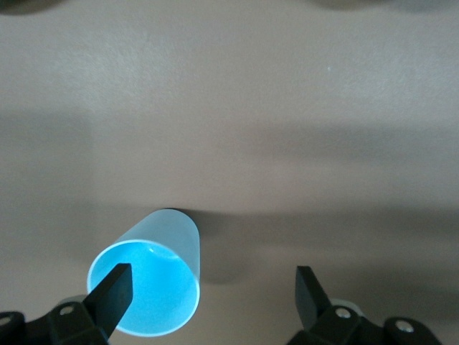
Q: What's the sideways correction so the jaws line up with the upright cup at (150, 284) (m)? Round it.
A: 0.06 to the left
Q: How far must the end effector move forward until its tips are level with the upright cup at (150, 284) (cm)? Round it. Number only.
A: 7
